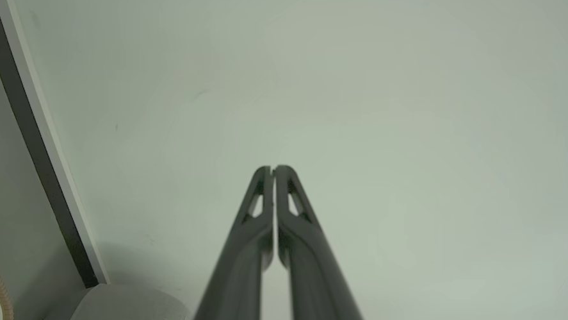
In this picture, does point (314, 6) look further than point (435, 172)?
No

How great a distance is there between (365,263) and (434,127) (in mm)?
384

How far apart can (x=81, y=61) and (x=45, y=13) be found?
0.300 ft

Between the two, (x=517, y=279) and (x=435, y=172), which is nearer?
(x=435, y=172)

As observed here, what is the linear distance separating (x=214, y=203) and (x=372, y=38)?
462 millimetres

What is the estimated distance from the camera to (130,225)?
0.722m

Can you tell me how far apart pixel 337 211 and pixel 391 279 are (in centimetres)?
27.6

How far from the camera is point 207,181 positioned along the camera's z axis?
0.665 metres

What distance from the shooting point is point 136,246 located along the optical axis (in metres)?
0.758

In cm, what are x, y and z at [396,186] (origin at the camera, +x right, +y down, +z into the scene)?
(24.2, 5.8, 68.5)

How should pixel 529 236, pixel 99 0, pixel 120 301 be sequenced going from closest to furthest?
pixel 99 0 < pixel 120 301 < pixel 529 236

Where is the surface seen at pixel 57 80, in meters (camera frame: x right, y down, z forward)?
(-0.419, -0.147, 0.540)

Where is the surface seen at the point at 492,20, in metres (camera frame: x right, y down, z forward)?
(0.347, -0.233, 0.518)

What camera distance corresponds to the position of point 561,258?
788mm

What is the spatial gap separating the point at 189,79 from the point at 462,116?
51.9 cm

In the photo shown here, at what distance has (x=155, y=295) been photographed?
2.233 ft

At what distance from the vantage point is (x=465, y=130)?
620 millimetres

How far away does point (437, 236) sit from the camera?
75.9 cm

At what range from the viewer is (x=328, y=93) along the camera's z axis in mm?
575

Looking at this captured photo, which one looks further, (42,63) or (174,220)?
(174,220)

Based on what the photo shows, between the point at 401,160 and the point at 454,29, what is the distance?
25.7cm

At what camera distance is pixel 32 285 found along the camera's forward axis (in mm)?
625

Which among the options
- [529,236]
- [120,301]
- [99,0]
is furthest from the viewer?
[529,236]
